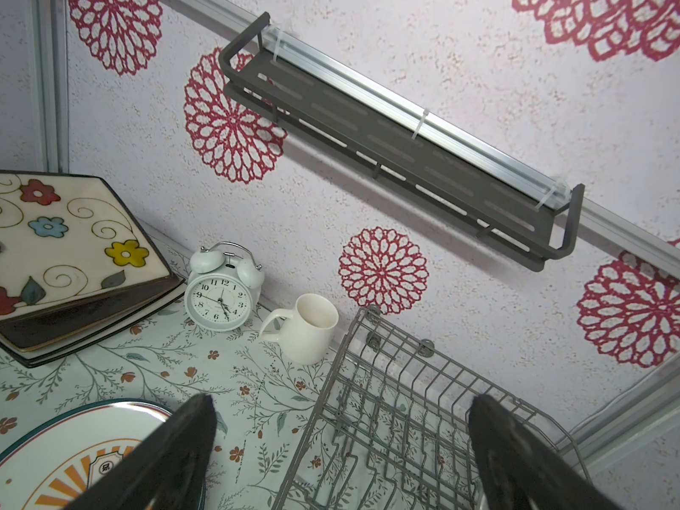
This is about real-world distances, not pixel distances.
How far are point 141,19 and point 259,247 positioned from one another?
41.9 centimetres

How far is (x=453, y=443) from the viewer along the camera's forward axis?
513 mm

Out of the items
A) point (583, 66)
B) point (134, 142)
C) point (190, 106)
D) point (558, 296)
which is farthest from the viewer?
point (134, 142)

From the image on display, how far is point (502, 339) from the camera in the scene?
51.9 centimetres

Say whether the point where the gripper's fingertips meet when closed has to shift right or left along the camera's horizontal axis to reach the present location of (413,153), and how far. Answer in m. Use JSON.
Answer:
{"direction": "right", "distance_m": 0.100}

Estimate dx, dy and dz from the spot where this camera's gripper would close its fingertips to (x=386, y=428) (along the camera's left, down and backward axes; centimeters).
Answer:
(-7.6, 22.3, -38.8)

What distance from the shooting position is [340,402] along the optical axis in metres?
0.48

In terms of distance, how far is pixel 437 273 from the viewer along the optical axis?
510 millimetres

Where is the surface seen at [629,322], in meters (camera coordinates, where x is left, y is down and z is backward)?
(-0.456, 0.099, -0.445)

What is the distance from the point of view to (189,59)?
493 millimetres

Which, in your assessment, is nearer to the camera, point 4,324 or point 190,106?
point 4,324

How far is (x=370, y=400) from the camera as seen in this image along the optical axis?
19.89 inches

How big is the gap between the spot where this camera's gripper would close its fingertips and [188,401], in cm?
5.0

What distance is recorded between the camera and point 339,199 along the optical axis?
511 mm

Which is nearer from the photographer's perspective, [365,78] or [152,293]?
[365,78]

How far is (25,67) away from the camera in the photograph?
536mm

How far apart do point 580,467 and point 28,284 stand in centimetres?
86.9

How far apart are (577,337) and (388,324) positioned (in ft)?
1.03

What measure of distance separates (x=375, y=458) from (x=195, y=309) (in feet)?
1.16

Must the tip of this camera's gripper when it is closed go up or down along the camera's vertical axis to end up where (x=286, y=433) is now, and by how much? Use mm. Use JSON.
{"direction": "down", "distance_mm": 189}

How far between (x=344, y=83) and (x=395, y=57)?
0.08 meters

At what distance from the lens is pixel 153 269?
0.43 metres

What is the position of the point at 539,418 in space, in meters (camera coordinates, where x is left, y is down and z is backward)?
(-0.383, 0.293, -0.549)

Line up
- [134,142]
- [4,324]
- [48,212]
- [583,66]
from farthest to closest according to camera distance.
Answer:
[134,142], [48,212], [583,66], [4,324]

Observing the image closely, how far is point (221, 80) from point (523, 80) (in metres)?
0.47

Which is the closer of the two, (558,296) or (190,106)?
(558,296)

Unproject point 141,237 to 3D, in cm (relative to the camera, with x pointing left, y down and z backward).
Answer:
(30.8, -2.5, -44.7)
